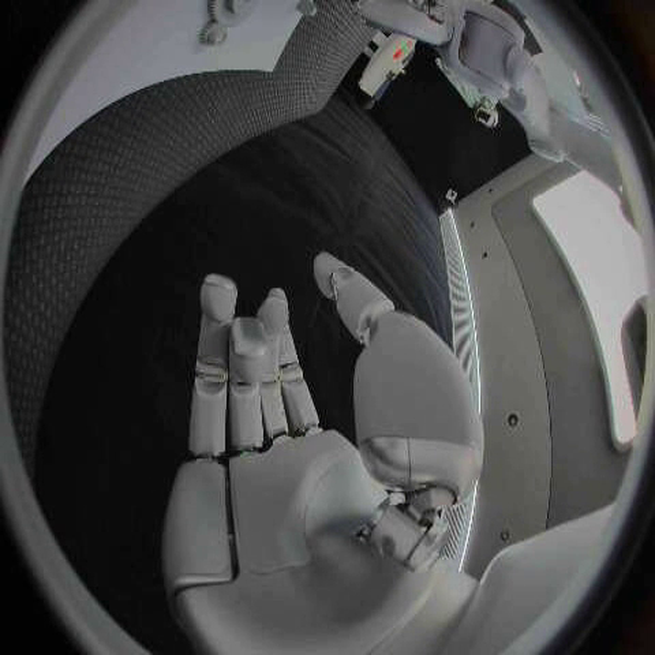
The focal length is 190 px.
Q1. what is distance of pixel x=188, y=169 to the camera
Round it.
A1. ~19 centimetres

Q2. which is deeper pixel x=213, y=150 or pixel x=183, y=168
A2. pixel x=213, y=150

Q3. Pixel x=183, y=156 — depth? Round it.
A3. ~16 centimetres

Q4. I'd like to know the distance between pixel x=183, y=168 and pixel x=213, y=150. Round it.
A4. ~6 centimetres

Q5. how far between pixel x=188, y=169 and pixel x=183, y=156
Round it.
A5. ~3 centimetres

